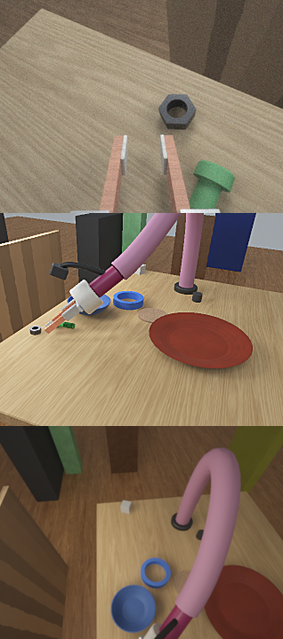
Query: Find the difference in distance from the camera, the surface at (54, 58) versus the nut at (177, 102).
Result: 6.1 centimetres
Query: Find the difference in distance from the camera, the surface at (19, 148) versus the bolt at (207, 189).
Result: 6.0 centimetres
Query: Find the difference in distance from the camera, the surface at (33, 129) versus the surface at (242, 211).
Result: 5.9 centimetres
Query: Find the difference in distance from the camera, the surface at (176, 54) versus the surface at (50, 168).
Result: 54.4 centimetres
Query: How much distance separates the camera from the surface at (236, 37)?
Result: 50.3 centimetres
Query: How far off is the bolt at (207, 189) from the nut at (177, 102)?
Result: 7.1 centimetres
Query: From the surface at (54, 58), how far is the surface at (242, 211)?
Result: 22.9 centimetres
